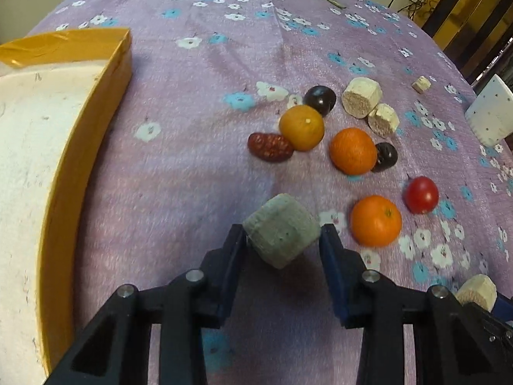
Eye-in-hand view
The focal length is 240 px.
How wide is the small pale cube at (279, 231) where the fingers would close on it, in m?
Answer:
Roughly 0.031 m.
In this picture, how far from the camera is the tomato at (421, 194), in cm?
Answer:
Roughly 16.1 cm.
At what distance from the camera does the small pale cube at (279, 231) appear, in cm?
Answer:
Roughly 10.6 cm.
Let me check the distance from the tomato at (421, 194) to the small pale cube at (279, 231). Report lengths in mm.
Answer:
Roughly 123 mm.
